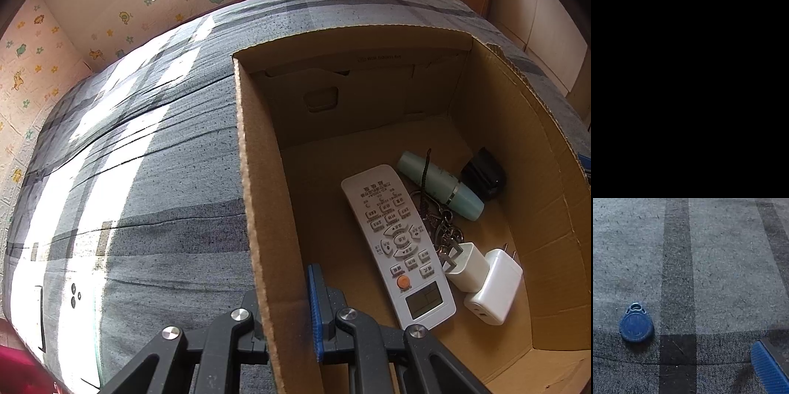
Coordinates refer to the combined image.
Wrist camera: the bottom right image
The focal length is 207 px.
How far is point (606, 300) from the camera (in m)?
0.170
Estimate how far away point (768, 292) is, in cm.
17.1
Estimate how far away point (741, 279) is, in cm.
17.9
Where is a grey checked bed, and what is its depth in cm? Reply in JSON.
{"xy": [740, 250], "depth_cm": 19.7}
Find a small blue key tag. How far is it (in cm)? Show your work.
Pixel: (636, 325)
Edge pixels: (619, 330), (650, 316)
Apparent size = √((650 - 619)² + (330 - 316)²) = 34 px
True size ≈ 2.7 cm
Distance = focal length · true size / apparent size = 207 · 2.7 / 34 = 16.4 cm
